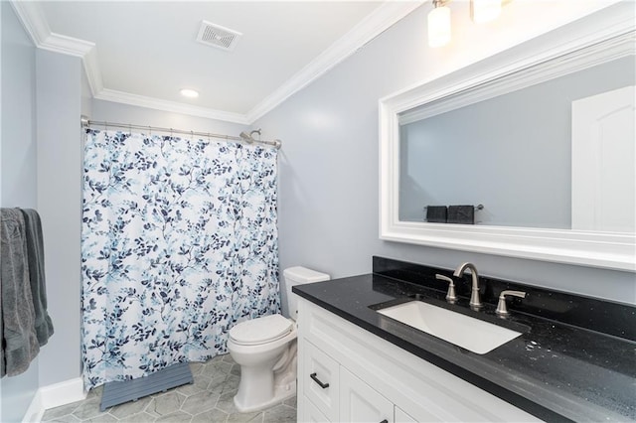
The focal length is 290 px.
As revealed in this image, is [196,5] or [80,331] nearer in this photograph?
[196,5]

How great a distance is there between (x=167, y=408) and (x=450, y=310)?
1.76 m

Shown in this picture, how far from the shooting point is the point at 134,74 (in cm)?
228

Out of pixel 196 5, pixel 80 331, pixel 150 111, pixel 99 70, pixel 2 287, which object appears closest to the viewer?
pixel 2 287

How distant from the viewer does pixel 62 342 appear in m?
1.81

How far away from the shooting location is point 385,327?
0.88 m

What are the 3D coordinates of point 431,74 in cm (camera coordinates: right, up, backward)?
(53, 64, -134)

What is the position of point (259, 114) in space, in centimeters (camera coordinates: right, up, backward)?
(-61, 101, -300)

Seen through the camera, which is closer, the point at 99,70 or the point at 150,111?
the point at 99,70

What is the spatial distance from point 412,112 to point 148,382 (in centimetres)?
240

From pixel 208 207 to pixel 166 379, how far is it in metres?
1.26

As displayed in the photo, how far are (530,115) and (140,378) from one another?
8.88 ft

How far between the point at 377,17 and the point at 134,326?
2499 mm

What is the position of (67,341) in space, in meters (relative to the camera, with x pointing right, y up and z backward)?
(-1.59, -0.82, -1.82)

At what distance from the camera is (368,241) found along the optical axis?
170 centimetres

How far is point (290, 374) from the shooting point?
1.95 metres

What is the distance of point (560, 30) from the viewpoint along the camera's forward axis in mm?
915

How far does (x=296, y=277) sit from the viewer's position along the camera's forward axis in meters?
2.04

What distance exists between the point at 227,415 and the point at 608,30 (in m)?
2.37

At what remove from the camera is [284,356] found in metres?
1.92

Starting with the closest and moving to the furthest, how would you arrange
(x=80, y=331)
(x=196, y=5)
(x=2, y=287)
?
(x=2, y=287), (x=196, y=5), (x=80, y=331)

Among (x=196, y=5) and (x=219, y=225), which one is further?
(x=219, y=225)

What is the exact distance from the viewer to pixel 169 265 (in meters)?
2.15
